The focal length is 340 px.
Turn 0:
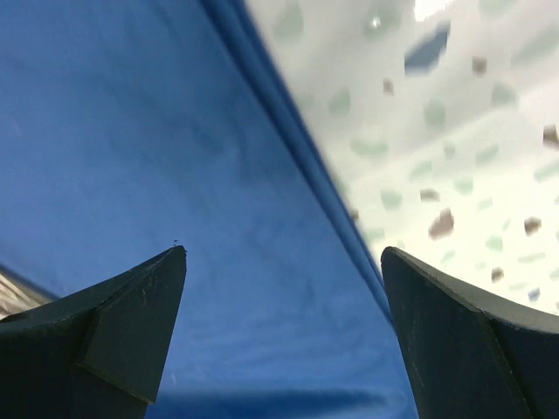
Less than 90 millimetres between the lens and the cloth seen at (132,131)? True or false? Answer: false
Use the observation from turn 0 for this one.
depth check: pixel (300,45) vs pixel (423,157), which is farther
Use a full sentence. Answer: In terms of distance to the camera, between pixel (300,45) and pixel (423,157) the larger belongs to pixel (423,157).
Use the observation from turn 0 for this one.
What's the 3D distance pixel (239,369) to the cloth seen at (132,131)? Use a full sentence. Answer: distance from pixel (239,369) to the cloth seen at (132,131) is roughly 302 millimetres
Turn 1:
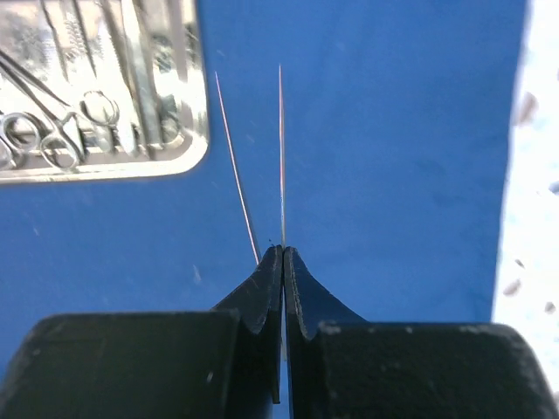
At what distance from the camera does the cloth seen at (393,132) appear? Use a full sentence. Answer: The range from the camera to the cloth seen at (393,132) is 277 millimetres.
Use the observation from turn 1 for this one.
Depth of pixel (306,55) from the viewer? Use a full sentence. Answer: Pixel (306,55) sits 255 millimetres from the camera.
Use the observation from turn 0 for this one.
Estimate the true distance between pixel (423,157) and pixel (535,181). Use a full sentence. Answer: In the real scene, pixel (423,157) and pixel (535,181) are separated by 60 millimetres, point to point.
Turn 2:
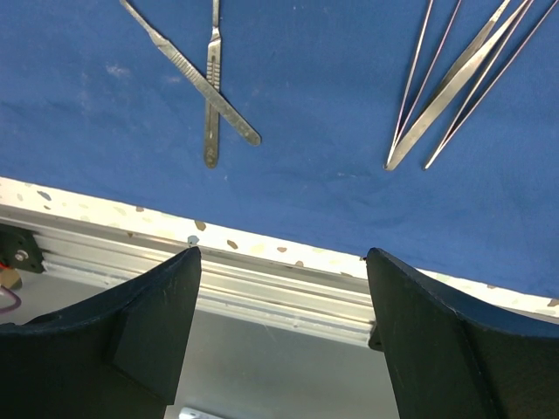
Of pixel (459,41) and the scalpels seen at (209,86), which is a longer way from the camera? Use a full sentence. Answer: Measured from the camera, the farther of pixel (459,41) and the scalpels seen at (209,86) is the scalpels seen at (209,86).
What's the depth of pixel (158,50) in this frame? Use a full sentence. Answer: In camera coordinates, pixel (158,50) has a depth of 231 millimetres.
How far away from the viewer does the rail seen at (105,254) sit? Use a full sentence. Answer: Relative to the camera, the rail seen at (105,254) sits at a depth of 399 millimetres.
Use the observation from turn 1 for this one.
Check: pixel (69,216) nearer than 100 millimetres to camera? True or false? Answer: false
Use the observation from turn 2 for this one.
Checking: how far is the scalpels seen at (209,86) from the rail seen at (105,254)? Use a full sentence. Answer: The Euclidean distance from the scalpels seen at (209,86) to the rail seen at (105,254) measures 264 millimetres.
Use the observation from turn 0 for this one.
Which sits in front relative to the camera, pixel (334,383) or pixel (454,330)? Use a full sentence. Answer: Of pixel (334,383) and pixel (454,330), nearest the camera position is pixel (454,330).
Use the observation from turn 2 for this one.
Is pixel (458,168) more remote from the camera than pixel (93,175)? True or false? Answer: false
